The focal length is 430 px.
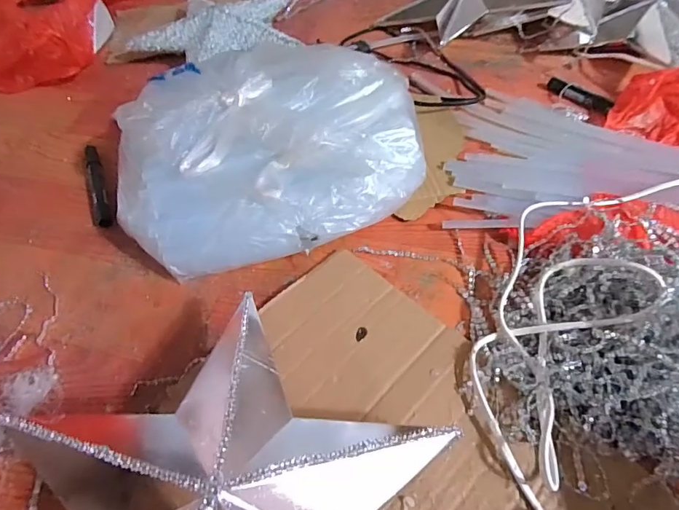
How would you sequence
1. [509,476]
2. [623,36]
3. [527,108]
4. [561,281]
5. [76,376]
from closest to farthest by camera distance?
[509,476], [76,376], [561,281], [527,108], [623,36]

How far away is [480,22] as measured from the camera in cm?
66.2

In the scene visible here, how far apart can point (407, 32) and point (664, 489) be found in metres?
0.62

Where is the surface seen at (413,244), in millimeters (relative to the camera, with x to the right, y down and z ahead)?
(70, -10, 420)

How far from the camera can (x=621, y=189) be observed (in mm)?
441

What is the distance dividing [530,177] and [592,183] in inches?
2.24

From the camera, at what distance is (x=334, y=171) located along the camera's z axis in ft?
1.26

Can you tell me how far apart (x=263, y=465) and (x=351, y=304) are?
0.18m

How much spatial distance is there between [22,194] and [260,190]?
298 mm

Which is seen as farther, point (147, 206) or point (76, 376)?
point (147, 206)

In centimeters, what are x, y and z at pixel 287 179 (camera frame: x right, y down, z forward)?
(-4.7, -6.6, 37.4)

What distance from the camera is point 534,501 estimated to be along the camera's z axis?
0.926ft

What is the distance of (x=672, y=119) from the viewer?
20.18 inches

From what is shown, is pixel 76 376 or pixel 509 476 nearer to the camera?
pixel 509 476

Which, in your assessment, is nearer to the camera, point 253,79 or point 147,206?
point 147,206

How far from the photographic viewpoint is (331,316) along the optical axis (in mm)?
362

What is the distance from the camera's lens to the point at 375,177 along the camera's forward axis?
37.5 cm

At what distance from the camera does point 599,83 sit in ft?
1.97

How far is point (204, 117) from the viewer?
390mm

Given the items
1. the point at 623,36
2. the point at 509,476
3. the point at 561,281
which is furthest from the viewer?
the point at 623,36

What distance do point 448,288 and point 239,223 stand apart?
193 mm

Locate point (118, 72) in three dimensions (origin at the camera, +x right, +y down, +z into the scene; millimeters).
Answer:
(-324, -268, 603)

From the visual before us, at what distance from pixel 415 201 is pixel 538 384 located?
20.9 centimetres
